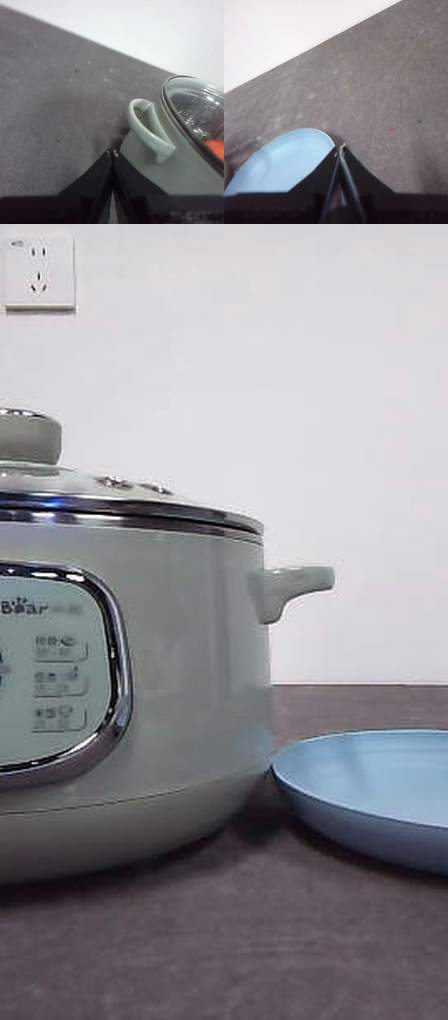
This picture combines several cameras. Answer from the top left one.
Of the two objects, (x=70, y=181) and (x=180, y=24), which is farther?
(x=180, y=24)

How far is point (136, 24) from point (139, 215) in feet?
2.354

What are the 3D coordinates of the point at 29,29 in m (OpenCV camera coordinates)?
(-0.223, -0.222, 0.576)

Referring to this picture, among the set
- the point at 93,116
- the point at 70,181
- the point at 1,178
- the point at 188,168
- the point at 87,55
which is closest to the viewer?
the point at 188,168

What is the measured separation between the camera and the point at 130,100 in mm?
494

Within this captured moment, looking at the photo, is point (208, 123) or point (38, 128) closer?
point (38, 128)

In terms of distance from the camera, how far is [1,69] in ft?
1.265

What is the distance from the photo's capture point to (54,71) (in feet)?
1.503

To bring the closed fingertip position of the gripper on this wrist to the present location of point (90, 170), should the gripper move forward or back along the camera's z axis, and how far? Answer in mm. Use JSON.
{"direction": "back", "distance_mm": 33}

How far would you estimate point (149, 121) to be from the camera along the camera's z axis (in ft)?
0.730

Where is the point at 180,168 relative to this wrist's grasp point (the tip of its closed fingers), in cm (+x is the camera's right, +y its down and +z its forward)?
(6.0, 2.2, 5.3)

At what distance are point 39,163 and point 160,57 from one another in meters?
0.627

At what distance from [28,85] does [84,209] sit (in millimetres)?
361

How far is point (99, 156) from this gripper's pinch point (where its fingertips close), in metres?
0.191

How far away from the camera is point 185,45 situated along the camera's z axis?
29.45 inches

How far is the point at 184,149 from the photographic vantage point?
18.4 cm

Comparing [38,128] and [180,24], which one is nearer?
[38,128]

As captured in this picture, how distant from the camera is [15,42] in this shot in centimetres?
49.1

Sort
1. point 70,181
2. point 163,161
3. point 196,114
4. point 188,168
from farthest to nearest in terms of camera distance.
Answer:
point 196,114 > point 70,181 > point 163,161 > point 188,168

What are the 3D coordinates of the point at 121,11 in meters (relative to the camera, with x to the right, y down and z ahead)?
(0.029, -0.321, 0.675)

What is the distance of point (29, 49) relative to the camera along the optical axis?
1.602 ft

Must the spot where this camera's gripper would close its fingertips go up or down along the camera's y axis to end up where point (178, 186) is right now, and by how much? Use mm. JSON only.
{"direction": "down", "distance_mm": 39}

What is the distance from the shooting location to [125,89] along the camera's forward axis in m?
0.527

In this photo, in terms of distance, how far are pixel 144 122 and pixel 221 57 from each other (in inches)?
27.24

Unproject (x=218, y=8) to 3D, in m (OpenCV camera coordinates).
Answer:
(0.338, -0.328, 0.674)

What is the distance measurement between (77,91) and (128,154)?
0.713 ft
